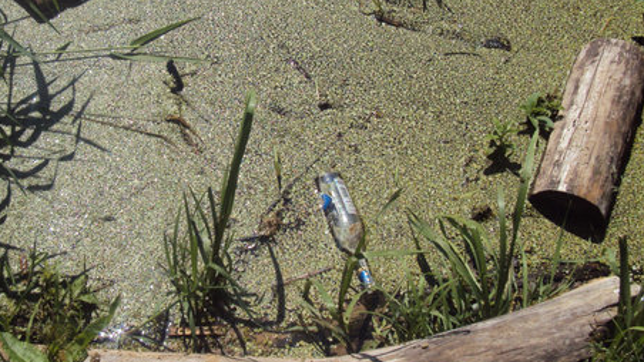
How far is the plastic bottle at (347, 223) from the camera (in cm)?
177.9
